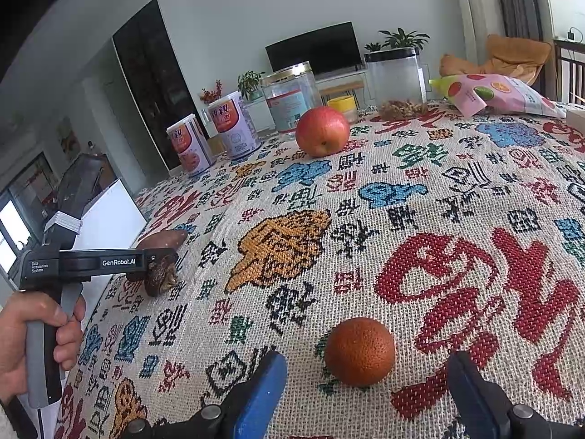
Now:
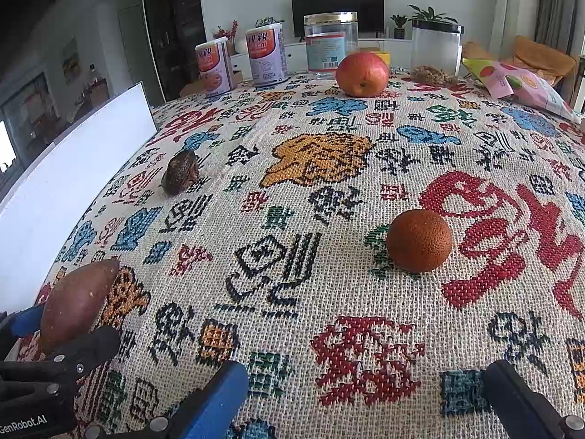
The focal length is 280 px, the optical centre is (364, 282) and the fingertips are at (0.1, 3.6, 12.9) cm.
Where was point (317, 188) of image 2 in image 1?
[274, 289]
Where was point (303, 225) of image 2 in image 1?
[260, 337]
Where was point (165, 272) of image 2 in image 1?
[155, 388]
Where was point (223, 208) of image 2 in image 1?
[195, 320]
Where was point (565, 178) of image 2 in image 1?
[551, 201]
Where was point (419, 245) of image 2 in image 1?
[350, 366]
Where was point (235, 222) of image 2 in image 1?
[205, 336]
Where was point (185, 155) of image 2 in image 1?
[162, 257]
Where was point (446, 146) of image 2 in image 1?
[406, 205]
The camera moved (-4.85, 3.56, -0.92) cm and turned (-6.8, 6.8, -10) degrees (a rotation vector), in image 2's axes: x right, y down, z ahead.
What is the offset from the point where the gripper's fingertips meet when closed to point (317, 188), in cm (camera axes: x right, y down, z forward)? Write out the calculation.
Match in image 1: (274, 289)
Lens distortion: small
With the camera's turn undone = (274, 289) rotated by (6.8, -6.8, 10) degrees = (238, 236)
Shift in x = 238 − 317 = -79 px
Pixels from centre = 238 − 364 = -126 px
Depth = (focal length × move right − pixels from centre × move ahead) / shift = (280 × (-4.85) − (-126) × (-0.92)) / (-79) = (-1358 − 115.92) / (-79) = -1473.92 / (-79) = 18.7 cm
Right of the camera ≈ -3.3 cm
Down from the camera ≈ -6.7 cm
Offset = (right, down, depth) − fingertips = (-3.3, -6.7, 18.7) − (0.1, 3.6, 12.9) = (-3.4, -10.3, 5.8) cm
Between the fingers? no
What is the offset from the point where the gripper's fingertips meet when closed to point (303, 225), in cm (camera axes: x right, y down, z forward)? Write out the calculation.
Match in image 1: (260, 337)
Lens distortion: small
With the camera's turn undone = (260, 337) rotated by (6.8, -6.8, 10) degrees = (216, 283)
Shift in x = 216 − 303 = -87 px
Pixels from centre = 216 − 364 = -148 px
Depth = (focal length × move right − pixels from centre × move ahead) / shift = (280 × (-4.85) − (-148) × (-0.92)) / (-87) = (-1358 − 136.16) / (-87) = -1494.16 / (-87) = 17.2 cm
Right of the camera = (x − centre x) × depth / focal length = (303 − 364) × 17.2 / 280 = -3.7 cm
Down from the camera = (y − centre y) × depth / focal length = (225 − 282) × 17.2 / 280 = -3.5 cm
Offset = (right, down, depth) − fingertips = (-3.7, -3.5, 17.2) − (0.1, 3.6, 12.9) = (-3.8, -7.1, 4.3) cm
Between the fingers? no
